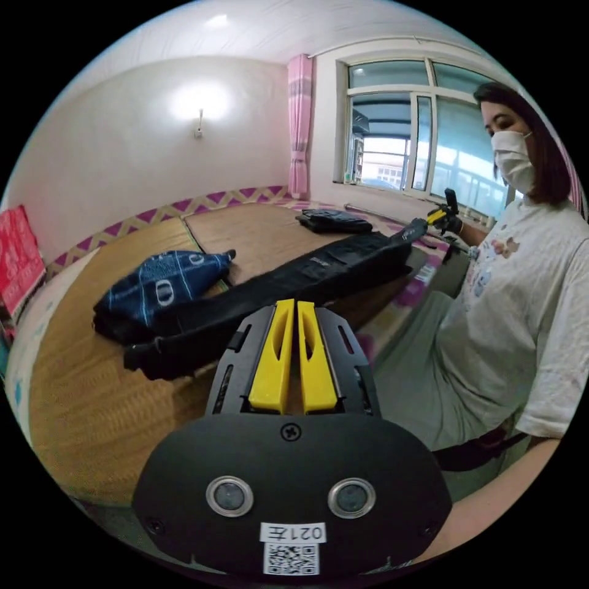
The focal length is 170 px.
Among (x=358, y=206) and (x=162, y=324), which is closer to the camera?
(x=162, y=324)

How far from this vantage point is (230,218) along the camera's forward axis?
1.32 metres

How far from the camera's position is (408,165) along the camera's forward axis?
1188 millimetres

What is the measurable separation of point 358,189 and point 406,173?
1.854 ft

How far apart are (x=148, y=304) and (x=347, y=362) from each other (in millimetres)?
449

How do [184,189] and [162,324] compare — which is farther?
[184,189]

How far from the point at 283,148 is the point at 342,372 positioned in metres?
2.77

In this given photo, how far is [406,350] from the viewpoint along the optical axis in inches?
21.64

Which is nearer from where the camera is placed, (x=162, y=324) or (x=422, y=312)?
(x=162, y=324)

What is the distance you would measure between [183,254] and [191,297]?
0.23 meters

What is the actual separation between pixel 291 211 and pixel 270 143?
1338 millimetres

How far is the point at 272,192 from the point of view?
2220 mm

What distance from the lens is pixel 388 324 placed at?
1.347 ft

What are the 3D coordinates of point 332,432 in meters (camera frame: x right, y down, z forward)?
(0.011, 0.044, 0.046)

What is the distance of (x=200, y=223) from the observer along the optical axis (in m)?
1.25

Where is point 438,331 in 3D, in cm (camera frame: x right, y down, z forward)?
(60.2, 14.0, 58.9)

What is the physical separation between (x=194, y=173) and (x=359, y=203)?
6.216ft

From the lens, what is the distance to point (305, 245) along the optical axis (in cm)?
79.6

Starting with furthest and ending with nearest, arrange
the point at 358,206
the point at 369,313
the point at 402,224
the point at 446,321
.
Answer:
the point at 358,206 > the point at 402,224 > the point at 446,321 > the point at 369,313

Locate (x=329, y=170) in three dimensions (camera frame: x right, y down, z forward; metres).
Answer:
(0.387, -1.541, 1.747)

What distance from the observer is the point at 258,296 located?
0.42 meters

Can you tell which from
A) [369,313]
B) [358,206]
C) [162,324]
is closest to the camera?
[162,324]

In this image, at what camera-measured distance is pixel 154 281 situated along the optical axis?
367 mm
